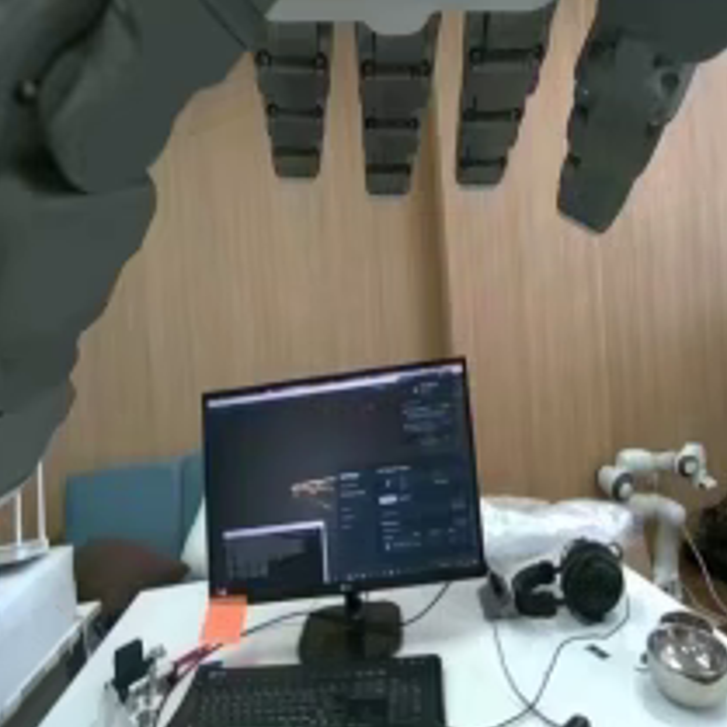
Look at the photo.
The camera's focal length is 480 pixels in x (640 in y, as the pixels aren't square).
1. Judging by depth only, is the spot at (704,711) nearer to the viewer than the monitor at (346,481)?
Yes.
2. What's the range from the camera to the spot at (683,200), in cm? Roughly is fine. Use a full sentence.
The spot at (683,200) has a depth from the camera of 278 cm.
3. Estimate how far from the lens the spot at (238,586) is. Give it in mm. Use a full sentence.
From where the picture was taken, the spot at (238,586) is about 940 mm away.
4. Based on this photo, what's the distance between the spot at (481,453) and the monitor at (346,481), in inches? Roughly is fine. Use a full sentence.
The monitor at (346,481) lies at a distance from the spot at (481,453) of about 67 in.
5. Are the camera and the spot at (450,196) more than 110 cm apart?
Yes.
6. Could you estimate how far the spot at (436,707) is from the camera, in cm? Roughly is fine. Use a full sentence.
In this image, the depth of the spot at (436,707) is roughly 73 cm.
